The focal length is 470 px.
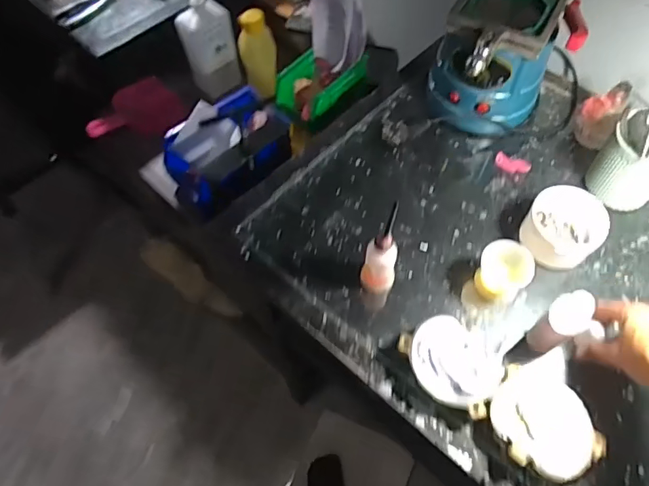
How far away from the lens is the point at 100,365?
1316mm

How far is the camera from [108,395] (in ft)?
4.265

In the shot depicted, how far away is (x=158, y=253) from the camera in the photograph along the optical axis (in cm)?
115.5

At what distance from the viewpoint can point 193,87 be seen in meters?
1.077

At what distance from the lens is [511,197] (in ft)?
2.239

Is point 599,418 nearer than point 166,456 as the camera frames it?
Yes

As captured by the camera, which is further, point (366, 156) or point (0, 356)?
point (0, 356)

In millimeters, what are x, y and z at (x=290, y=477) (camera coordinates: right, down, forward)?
(-89, 610, 1221)

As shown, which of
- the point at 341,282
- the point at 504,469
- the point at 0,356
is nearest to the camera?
the point at 504,469

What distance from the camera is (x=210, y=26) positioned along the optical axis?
0.919 meters

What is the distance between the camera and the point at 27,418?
1326mm

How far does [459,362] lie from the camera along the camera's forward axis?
1.789 feet

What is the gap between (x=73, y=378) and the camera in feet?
4.351

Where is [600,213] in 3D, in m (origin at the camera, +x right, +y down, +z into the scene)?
(0.363, -0.039, 0.618)

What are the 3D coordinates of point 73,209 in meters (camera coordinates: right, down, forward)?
(-0.771, -0.102, 1.447)

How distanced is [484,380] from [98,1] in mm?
970

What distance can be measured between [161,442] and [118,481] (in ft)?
0.440

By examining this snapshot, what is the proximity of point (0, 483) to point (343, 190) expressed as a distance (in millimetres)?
1257

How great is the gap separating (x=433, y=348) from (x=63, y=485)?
1165 millimetres

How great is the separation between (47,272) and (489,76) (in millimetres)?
1367

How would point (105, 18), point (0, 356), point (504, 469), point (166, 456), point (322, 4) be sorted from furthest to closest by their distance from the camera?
point (0, 356), point (166, 456), point (105, 18), point (322, 4), point (504, 469)

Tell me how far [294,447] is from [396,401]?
798 millimetres

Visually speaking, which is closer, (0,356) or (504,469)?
(504,469)
